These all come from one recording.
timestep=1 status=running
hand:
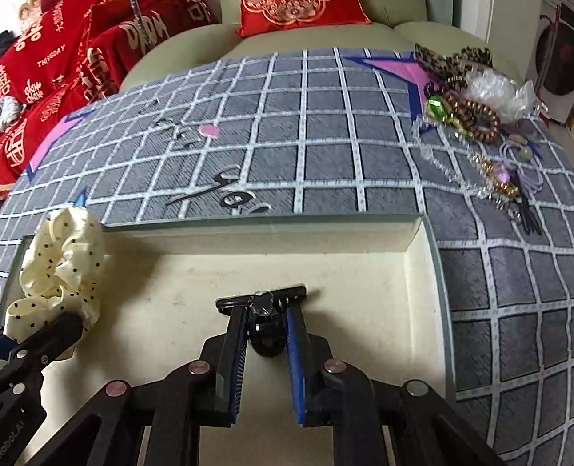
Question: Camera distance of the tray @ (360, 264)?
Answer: Depth: 5.5 in.

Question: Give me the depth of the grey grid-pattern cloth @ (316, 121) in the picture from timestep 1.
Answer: The depth is 8.2 in.

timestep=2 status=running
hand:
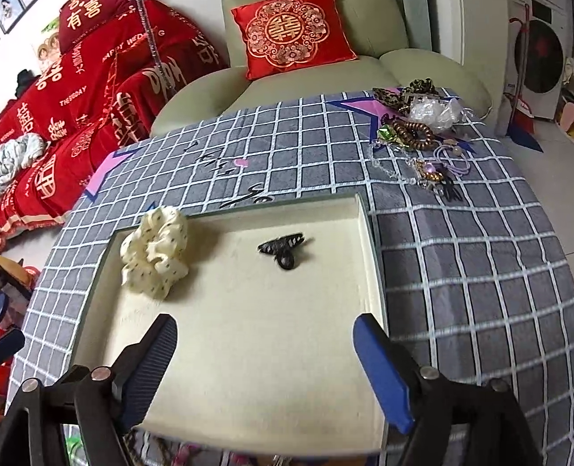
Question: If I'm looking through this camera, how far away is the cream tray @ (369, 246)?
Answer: That's 8.3 in.

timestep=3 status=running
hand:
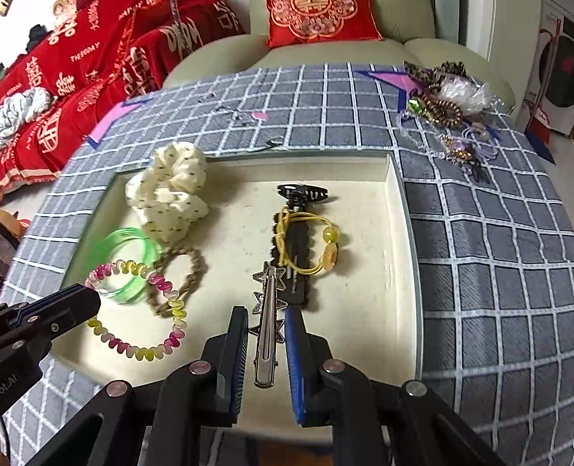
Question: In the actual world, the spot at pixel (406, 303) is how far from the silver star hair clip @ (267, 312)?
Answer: About 3.8 in apart.

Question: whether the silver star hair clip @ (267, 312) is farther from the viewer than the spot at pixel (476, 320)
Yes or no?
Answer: No

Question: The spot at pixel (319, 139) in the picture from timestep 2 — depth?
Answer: Around 14.2 in.

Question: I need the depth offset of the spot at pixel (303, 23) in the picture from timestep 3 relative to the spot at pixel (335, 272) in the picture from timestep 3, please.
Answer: It's 21.3 in deeper.

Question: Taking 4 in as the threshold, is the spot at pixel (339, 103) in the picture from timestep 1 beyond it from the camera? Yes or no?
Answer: Yes

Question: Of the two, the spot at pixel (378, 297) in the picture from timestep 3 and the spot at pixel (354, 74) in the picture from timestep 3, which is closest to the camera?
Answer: The spot at pixel (378, 297) in the picture from timestep 3 sits closer.

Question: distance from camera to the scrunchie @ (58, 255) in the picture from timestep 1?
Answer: Roughly 4.7 in.

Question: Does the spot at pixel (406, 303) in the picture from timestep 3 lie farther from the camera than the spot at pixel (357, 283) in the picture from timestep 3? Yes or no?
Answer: No

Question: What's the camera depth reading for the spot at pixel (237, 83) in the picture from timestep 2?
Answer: The depth is 33.5 in.

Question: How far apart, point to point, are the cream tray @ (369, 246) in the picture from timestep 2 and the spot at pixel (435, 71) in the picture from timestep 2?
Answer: Roughly 26.9 in.

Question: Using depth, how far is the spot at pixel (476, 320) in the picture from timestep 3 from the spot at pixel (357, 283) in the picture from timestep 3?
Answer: They're about 3.9 in apart.

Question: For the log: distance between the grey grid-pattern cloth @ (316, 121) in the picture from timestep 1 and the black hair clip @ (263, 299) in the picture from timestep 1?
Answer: Estimated: 6.1 in.

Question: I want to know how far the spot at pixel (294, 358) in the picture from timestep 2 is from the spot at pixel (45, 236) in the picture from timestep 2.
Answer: Just about 82.4 in.

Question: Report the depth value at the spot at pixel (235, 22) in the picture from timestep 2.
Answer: About 33.9 in from the camera.

